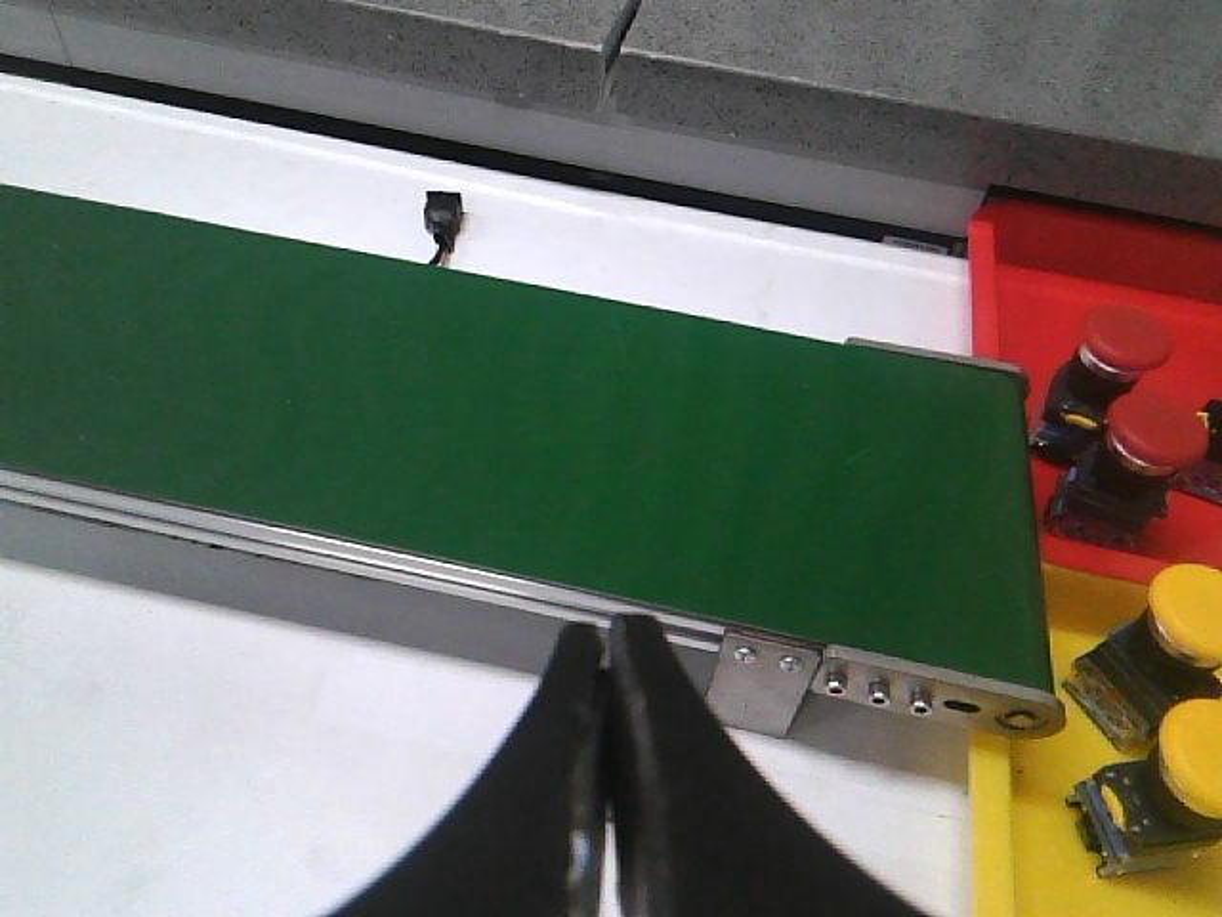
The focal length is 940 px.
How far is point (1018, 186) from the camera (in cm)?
51.8
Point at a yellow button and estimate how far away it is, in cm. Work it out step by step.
Location: (1190, 734)
Endpoints: (1190, 702), (1190, 809)
Size in the image = 809 - 702 = 107 px
Real size ≈ 3.2 cm
Depth = focal length * real size / size in the image = 940 * 3.2 / 107 = 28.1 cm
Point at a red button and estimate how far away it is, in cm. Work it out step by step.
Location: (1121, 335)
Endpoints: (1085, 339), (1171, 339)
Size in the image = 1171 - 1085 = 86 px
Real size ≈ 3.7 cm
Depth = focal length * real size / size in the image = 940 * 3.7 / 86 = 40.4 cm
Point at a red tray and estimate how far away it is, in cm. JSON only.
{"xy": [1051, 262], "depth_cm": 55.3}
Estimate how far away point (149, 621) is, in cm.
38.6
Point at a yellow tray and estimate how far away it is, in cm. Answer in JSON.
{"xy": [1033, 860], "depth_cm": 34.4}
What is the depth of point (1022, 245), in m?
0.549
